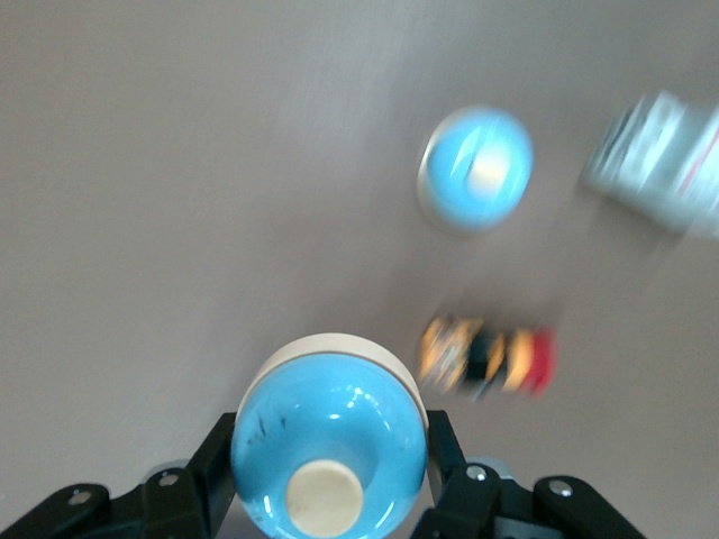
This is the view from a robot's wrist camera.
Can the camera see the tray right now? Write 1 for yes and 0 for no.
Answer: 0
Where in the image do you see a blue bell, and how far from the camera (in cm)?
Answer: column 328, row 449, 11.7 cm
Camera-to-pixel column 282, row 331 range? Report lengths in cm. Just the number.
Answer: 29.1
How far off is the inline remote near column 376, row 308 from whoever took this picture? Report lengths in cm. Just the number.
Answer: not in view
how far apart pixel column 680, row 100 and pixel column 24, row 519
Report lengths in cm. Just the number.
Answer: 35.2
